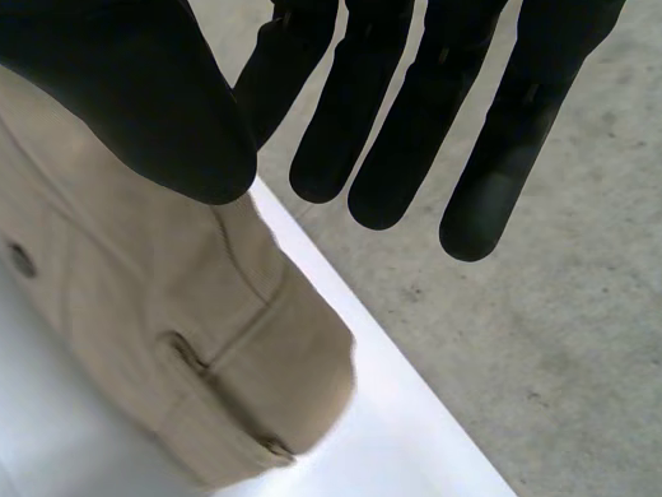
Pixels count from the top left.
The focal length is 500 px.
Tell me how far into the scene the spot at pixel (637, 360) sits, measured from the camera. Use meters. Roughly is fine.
0.62 m
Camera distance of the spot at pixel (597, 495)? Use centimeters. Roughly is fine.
65 cm
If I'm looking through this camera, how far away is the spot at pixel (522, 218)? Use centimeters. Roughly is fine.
66 cm
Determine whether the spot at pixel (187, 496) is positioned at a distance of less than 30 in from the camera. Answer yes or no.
yes
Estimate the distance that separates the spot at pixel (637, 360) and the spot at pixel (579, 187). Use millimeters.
221 mm
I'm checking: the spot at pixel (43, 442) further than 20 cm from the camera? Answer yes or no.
yes
